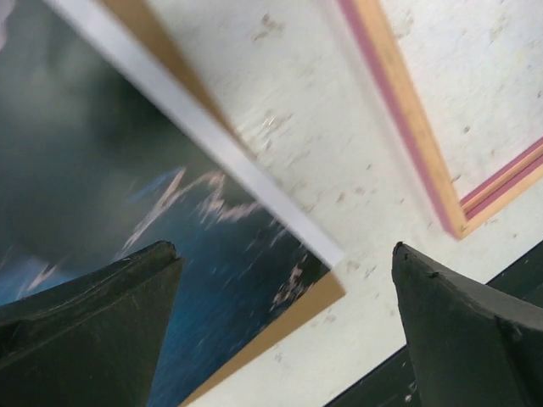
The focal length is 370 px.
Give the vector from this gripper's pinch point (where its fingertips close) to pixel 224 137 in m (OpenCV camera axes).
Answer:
(-0.036, -0.062, 0.097)

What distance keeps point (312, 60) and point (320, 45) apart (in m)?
0.011

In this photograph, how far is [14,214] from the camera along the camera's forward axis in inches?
9.02

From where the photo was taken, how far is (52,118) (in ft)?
0.701

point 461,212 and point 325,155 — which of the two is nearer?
point 325,155

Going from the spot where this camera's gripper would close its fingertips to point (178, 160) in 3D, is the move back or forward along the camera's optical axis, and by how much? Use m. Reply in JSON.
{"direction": "forward", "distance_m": 0.094}

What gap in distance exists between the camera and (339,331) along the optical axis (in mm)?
358

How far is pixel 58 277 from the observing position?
0.828 ft

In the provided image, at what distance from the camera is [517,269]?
1.310 feet

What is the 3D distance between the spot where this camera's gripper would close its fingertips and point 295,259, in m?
0.154

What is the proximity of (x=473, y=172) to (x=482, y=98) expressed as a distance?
67 mm

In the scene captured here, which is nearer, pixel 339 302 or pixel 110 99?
pixel 110 99

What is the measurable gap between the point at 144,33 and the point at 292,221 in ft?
0.524

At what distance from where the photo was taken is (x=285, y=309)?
1.053ft

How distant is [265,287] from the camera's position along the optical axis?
0.999 ft

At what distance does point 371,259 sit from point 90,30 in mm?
268

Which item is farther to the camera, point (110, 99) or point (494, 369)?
point (110, 99)

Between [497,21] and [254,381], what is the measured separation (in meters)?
0.373

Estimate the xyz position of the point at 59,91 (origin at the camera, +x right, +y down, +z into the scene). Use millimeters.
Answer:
(-116, -62, 210)

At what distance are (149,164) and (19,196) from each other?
7.6cm

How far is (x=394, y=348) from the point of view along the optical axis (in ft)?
1.297

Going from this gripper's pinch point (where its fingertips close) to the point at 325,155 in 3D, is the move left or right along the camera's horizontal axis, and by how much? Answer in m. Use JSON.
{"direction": "right", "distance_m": 0.036}

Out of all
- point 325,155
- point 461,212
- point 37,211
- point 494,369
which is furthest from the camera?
point 461,212

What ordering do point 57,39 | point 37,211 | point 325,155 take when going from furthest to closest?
point 325,155
point 37,211
point 57,39

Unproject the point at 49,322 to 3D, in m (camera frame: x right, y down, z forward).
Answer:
(-0.044, 0.024, 0.075)

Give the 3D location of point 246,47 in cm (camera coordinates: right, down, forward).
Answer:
(-1.5, -9.6, 22.8)

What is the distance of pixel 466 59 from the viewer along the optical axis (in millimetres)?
273
